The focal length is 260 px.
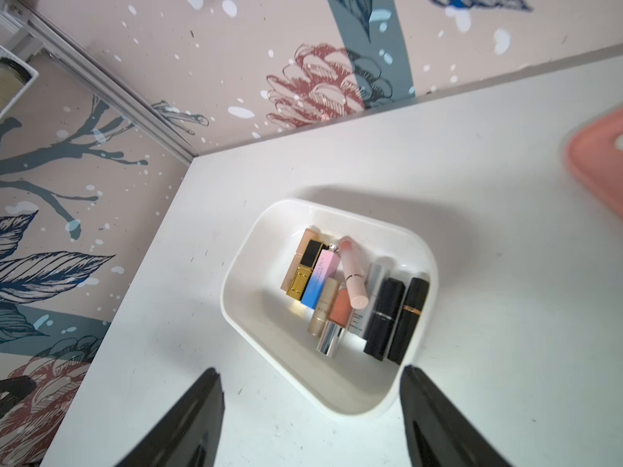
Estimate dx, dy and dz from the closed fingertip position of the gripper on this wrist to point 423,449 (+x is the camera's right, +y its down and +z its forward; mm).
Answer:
(36, 15, -11)

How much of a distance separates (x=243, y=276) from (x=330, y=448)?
0.669 ft

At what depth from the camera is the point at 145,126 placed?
664 millimetres

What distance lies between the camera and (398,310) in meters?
0.269

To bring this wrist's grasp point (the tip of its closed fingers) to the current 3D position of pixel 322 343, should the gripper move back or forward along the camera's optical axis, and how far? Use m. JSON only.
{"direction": "forward", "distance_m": 0.194}

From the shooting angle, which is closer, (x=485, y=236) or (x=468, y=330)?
(x=468, y=330)

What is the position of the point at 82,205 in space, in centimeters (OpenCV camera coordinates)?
(-51.0, -5.9, 57.7)

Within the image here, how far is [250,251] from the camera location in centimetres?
35.7

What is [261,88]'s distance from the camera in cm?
52.9

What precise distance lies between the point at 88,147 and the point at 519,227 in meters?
0.796

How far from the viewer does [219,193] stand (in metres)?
0.569

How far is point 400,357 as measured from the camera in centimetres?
24.6

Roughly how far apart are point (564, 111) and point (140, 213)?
0.814m

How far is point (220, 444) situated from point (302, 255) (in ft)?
0.771

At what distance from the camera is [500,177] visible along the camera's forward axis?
0.933 feet

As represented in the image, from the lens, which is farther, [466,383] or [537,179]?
[537,179]

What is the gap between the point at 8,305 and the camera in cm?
49.4

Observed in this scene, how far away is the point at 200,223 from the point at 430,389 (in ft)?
1.811

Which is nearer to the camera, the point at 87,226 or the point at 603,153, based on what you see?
the point at 603,153

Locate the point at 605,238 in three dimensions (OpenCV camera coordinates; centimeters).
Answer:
(24.6, 0.4, 22.1)

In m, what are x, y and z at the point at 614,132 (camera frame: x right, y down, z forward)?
(0.279, -0.087, 0.243)

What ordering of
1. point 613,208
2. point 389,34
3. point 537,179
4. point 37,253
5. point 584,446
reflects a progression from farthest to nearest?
point 37,253 → point 389,34 → point 537,179 → point 613,208 → point 584,446

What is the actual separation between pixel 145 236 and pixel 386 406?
69.8 centimetres

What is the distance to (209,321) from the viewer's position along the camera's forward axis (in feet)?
1.370

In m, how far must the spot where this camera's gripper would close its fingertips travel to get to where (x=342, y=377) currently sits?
0.210

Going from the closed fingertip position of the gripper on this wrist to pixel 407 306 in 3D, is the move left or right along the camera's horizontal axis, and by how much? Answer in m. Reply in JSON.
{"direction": "right", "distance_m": 0.094}

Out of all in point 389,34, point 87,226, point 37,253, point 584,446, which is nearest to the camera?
point 584,446
